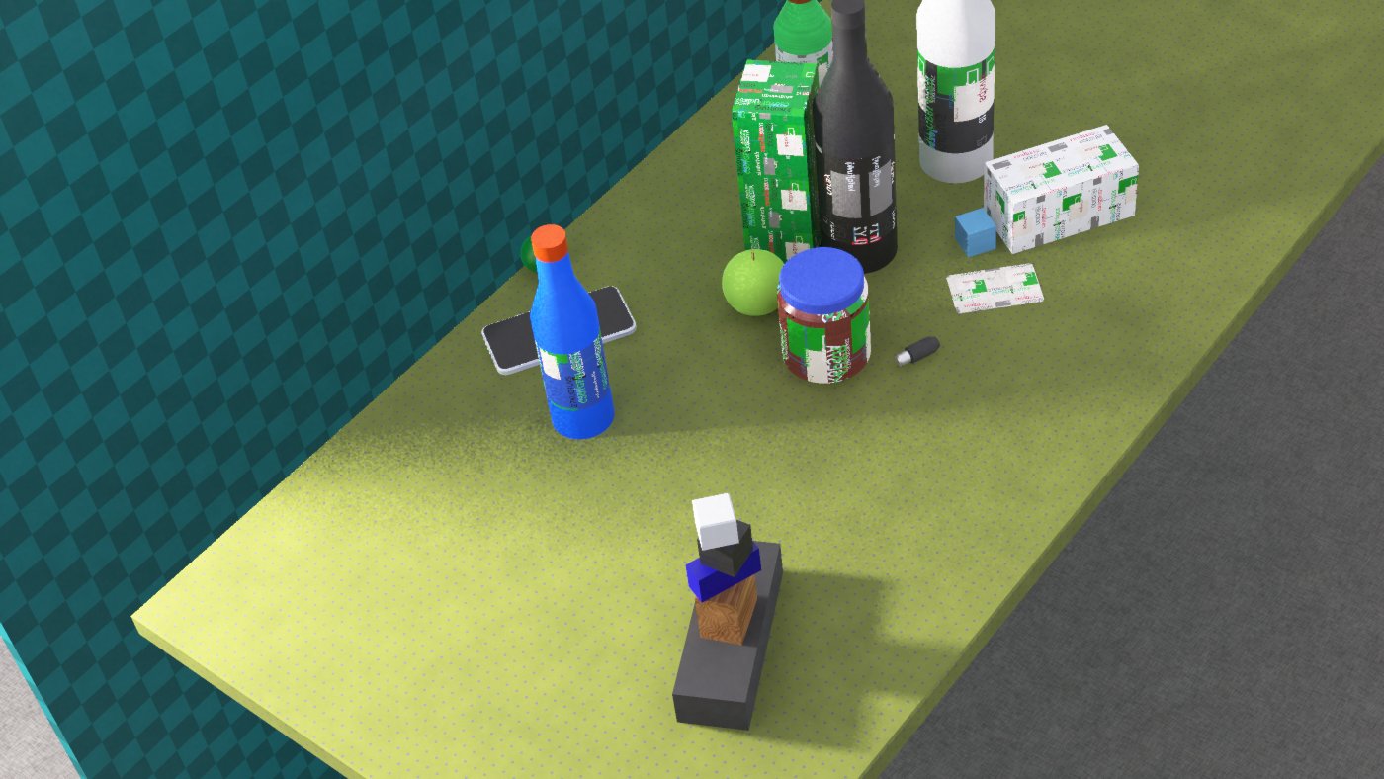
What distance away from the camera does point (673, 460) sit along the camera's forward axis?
193.1 cm

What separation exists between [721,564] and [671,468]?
26.4 centimetres

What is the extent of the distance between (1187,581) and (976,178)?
39.86 inches

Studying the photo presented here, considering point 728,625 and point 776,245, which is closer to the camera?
point 728,625

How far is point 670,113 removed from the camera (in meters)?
2.772

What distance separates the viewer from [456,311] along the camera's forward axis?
257.0 cm

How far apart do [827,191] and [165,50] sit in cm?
65.2

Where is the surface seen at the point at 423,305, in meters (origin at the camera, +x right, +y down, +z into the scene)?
(-0.322, -0.100, 2.512)

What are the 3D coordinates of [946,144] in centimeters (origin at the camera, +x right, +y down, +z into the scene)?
(25.8, -24.8, 211.9)

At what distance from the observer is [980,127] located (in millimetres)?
2108

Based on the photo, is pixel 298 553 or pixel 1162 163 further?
pixel 1162 163

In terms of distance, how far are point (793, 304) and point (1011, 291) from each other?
0.251 meters

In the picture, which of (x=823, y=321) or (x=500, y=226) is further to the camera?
(x=500, y=226)

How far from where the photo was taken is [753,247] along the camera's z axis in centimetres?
208.3

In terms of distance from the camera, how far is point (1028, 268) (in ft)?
6.753

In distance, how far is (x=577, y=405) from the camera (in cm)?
192.6

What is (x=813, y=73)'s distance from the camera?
1.985 meters
